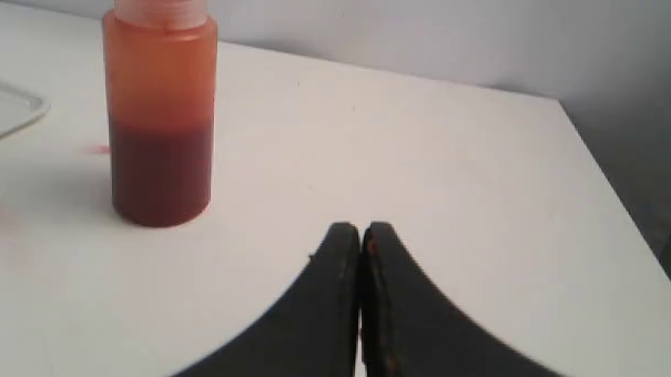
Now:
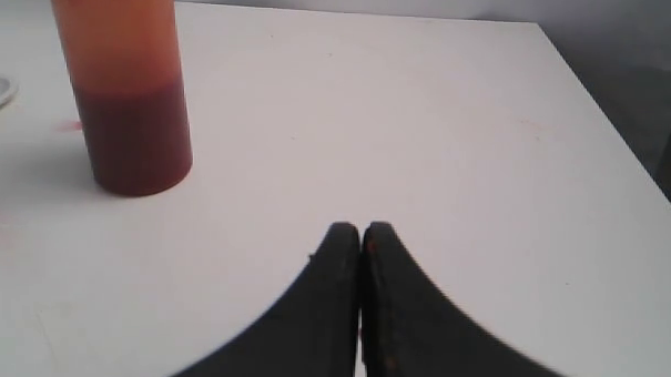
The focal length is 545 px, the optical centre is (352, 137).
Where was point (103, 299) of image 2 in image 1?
[109, 328]
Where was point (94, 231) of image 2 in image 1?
[108, 257]
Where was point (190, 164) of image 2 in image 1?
[207, 202]
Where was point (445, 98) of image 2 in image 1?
[460, 164]
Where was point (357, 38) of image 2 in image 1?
[380, 94]
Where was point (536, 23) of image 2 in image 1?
[556, 99]
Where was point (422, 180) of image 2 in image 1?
[430, 244]
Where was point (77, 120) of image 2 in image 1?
[105, 145]
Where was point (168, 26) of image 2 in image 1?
[208, 70]
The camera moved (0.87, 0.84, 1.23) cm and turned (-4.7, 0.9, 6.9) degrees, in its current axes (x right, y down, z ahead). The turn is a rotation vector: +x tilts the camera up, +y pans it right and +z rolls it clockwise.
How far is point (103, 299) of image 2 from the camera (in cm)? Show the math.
In image 1: (109, 328)
Lens distortion: small
With the camera's turn undone = (109, 328) rotated by (4.7, -0.9, -6.9) degrees = (127, 308)
Parallax in x = 127 - 103 = 24 px
Pixels from centre = 127 - 352 = -225 px
Depth = (focal length * move right - pixels from centre * move ahead) / parallax = (545 * 0.87 - (-225) * 1.23) / 24 = (474.15 - (-276.75)) / 24 = 750.9 / 24 = 31.3 cm
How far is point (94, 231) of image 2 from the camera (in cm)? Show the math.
In image 1: (108, 257)
Lens distortion: small
With the camera's turn undone = (108, 257) rotated by (4.7, -0.9, -6.9) degrees = (115, 240)
Parallax in x = 115 - 94 = 21 px
Pixels from centre = 115 - 352 = -237 px
Depth = (focal length * move right - pixels from centre * move ahead) / parallax = (545 * 0.87 - (-237) * 1.23) / 21 = (474.15 - (-291.51)) / 21 = 765.66 / 21 = 36.5 cm
